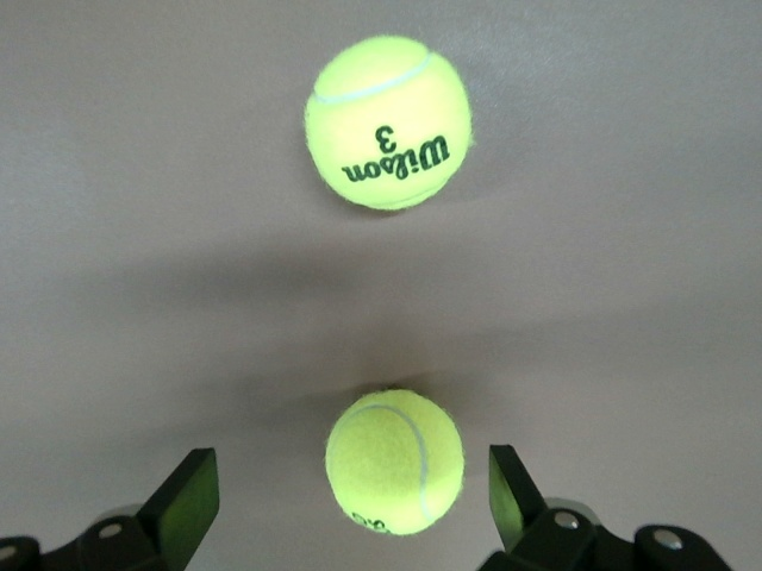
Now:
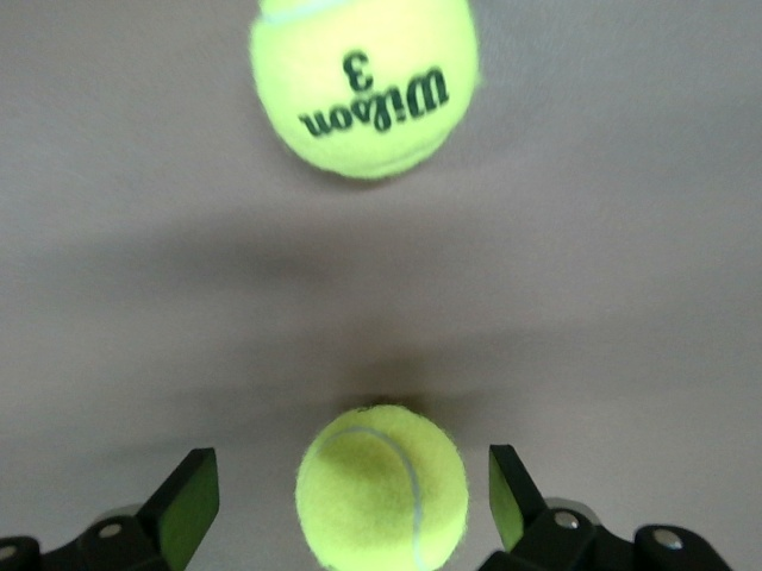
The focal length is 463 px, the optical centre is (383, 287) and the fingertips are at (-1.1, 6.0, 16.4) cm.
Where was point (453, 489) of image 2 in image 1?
[451, 453]
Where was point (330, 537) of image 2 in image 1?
[355, 487]
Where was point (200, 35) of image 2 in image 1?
[260, 99]
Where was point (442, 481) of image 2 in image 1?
[443, 446]
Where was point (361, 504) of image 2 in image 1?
[380, 461]
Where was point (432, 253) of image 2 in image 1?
[436, 268]
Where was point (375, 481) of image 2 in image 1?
[391, 444]
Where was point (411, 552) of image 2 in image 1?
[418, 498]
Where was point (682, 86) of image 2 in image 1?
[649, 135]
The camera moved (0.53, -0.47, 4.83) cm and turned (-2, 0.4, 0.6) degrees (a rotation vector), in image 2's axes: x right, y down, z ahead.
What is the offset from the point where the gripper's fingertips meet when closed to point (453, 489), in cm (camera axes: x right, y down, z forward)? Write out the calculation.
Match in image 1: (451, 453)
Lens distortion: small
Corrected for the turn = (451, 453) rotated by (2, -0.4, -0.6) degrees = (449, 434)
Parallax in y = 434 − 489 = -55 px
Pixels from centre = 434 − 287 = 147 px
Depth = (focal length × move down − pixels from centre × move ahead) / parallax = (463 × (-0.47) − 147 × 4.83) / (-55) = (-217.61 − 710.01) / (-55) = -927.62 / (-55) = 16.9 cm
Right of the camera = (x − centre x) × depth / focal length = (453 − 383) × 16.9 / 463 = 2.6 cm
Down from the camera = (y − centre y) × depth / focal length = (489 − 287) × 16.9 / 463 = 7.4 cm
From the fingertips = (right, down, depth) − fingertips = (2.6, 7.4, 16.9) − (-1.1, 6.0, 16.4) = (3.7, 1.4, 0.5) cm
Would closing now pinch that exact spot? maybe
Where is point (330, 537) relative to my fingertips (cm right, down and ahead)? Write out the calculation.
Match in image 1: (355, 487)
Lens distortion: small
Corrected for the turn = (355, 487) rotated by (2, -0.4, -0.6) degrees = (354, 468)
Parallax in y = 468 − 537 = -69 px
Pixels from centre = 468 − 287 = 181 px
Depth = (focal length × move down − pixels from centre × move ahead) / parallax = (463 × (-0.47) − 181 × 4.83) / (-69) = (-217.61 − 874.23) / (-69) = -1091.84 / (-69) = 15.8 cm
Right of the camera = (x − centre x) × depth / focal length = (330 − 383) × 15.8 / 463 = -1.8 cm
Down from the camera = (y − centre y) × depth / focal length = (537 − 287) × 15.8 / 463 = 8.5 cm
From the fingertips = (right, down, depth) − fingertips = (-1.8, 8.5, 15.8) − (-1.1, 6.0, 16.4) = (-0.7, 2.5, -0.6) cm
Would closing now pinch that exact spot? no
